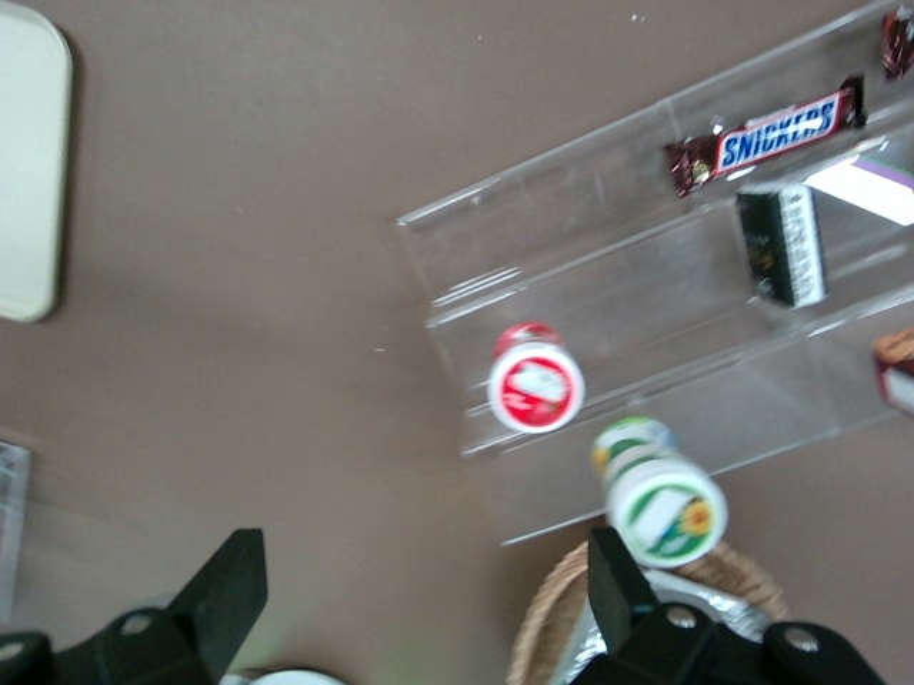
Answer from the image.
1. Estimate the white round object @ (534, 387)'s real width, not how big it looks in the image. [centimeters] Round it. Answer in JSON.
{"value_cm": 6}
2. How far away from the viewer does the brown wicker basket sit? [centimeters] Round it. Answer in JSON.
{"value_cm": 53}
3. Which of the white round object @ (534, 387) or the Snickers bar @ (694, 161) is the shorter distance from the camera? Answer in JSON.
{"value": "white round object"}
